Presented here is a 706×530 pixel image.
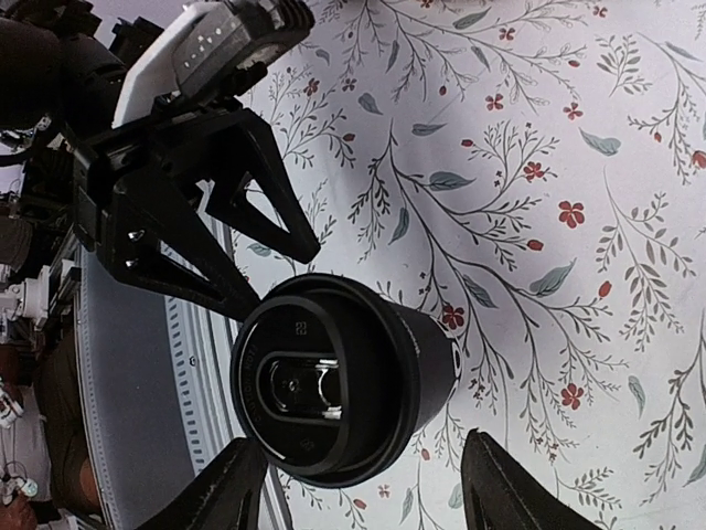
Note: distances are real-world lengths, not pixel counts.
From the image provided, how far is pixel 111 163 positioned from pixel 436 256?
0.628ft

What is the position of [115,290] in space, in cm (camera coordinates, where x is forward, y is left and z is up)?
(51.8, 38.3, -4.5)

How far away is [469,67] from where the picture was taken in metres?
0.242

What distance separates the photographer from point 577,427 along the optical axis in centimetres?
17.3

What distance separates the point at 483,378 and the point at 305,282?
13.0cm

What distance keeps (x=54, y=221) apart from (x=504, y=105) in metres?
3.814

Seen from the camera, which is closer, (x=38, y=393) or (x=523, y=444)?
(x=523, y=444)

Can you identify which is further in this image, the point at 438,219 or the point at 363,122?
the point at 363,122

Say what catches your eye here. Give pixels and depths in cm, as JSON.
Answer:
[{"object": "lid", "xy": [343, 381], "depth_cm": 11.6}]

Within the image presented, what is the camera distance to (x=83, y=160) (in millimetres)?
120

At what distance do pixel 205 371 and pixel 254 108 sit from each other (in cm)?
28.1

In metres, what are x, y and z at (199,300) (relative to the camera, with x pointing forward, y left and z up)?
(0.163, 0.071, -0.018)

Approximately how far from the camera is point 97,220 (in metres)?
0.141

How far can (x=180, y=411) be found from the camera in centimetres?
37.2

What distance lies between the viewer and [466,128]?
23.8 cm

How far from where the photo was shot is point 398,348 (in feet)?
0.427

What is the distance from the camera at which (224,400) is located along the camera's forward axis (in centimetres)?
33.2

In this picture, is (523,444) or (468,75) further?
(468,75)
